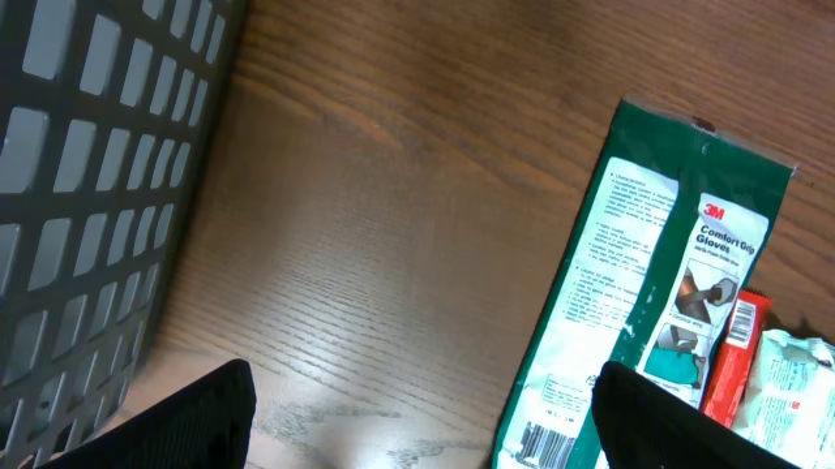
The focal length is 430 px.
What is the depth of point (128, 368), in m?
0.256
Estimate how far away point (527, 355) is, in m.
0.306
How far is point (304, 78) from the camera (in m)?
0.285
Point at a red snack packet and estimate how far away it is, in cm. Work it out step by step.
Pixel: (737, 349)
Opposite edges: (719, 353), (750, 363)
Span in the image = √((750 − 719)² + (363 − 353)²) = 33 px
Physical span ≈ 2.2 cm
Depth = focal length × physical span ÷ span in the image = 430 × 2.2 ÷ 33 = 28.7 cm
